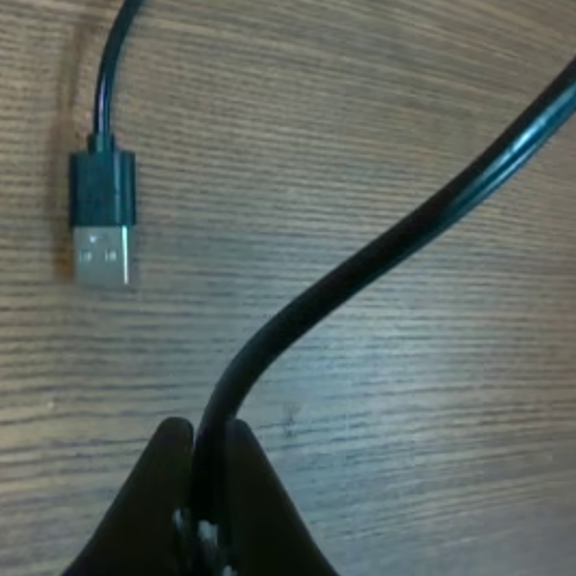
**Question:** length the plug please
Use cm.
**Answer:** 3.2 centimeters

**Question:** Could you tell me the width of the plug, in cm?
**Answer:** 1.3 centimeters

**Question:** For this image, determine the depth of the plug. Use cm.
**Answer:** 15.1 centimeters

